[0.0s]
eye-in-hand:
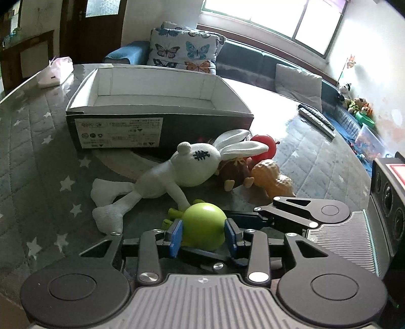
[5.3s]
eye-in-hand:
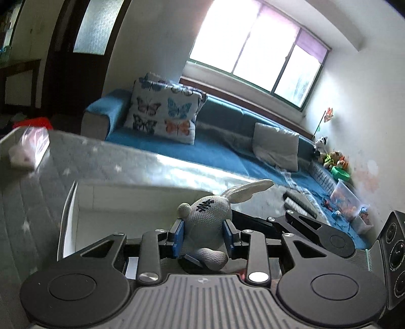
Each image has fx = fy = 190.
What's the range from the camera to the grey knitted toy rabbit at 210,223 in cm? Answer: 14.6 cm
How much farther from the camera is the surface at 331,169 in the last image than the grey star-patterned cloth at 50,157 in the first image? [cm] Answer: 175.7 cm
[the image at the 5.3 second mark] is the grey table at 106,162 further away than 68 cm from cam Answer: No
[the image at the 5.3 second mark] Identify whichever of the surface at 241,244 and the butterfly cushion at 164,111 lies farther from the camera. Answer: The butterfly cushion at 164,111
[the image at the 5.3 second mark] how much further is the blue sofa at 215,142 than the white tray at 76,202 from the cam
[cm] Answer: 156.7 cm
